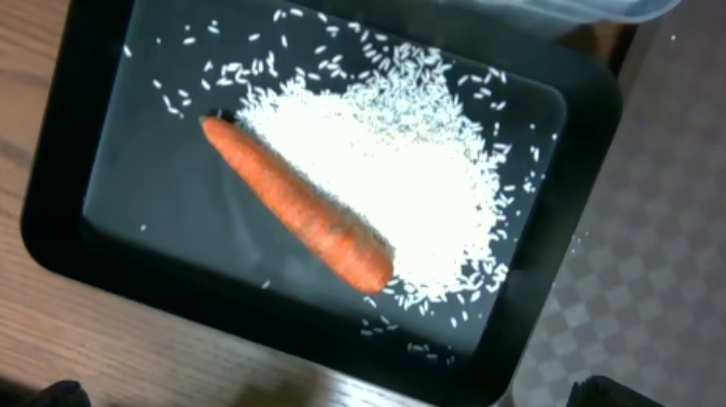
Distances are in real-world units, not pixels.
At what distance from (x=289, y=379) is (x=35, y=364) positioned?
165 mm

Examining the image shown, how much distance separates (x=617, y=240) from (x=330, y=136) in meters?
0.167

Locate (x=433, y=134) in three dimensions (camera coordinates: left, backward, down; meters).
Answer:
(-0.038, -0.283, -0.037)

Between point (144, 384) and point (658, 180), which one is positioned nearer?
point (658, 180)

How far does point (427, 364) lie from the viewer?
0.293 metres

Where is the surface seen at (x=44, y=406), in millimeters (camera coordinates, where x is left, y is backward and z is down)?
(53, -79, 34)

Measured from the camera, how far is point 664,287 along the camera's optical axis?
0.287 metres

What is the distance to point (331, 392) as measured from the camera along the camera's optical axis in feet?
0.986

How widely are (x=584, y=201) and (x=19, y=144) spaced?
321 mm

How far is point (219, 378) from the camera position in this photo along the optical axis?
0.301 metres

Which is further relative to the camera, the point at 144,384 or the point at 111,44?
the point at 144,384

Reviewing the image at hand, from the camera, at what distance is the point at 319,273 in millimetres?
292

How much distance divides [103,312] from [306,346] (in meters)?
0.132

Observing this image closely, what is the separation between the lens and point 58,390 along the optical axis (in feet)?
0.273

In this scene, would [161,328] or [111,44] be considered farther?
[161,328]

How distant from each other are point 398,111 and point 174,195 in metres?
0.138

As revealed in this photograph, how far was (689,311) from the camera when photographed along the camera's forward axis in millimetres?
288

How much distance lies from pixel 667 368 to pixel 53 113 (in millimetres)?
364

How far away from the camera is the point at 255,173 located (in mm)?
270

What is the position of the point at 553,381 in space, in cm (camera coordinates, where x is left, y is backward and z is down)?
(-10.8, -29.3, 10.2)

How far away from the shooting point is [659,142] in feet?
0.920
